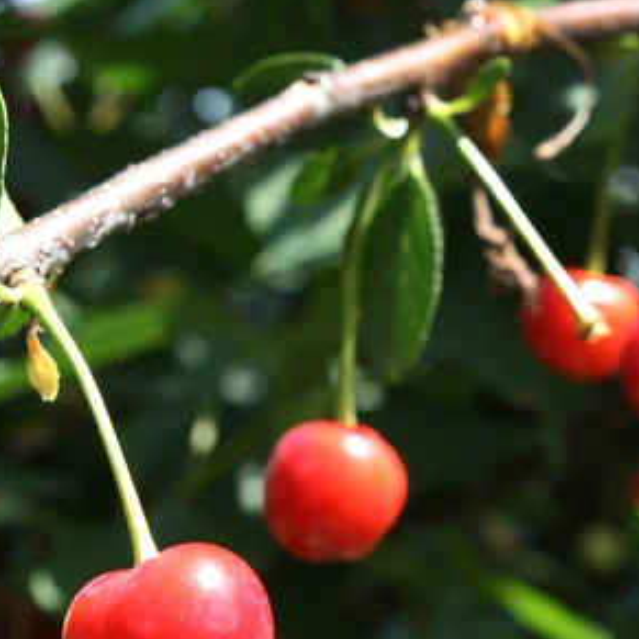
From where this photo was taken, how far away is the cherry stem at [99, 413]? 23.6 centimetres
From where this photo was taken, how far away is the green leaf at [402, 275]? 29.0 centimetres
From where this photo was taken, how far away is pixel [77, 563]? 37.0 centimetres
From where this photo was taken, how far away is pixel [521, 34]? 29.0 centimetres
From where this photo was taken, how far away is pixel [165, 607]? 23.0 centimetres
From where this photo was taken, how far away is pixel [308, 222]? 36.3 centimetres
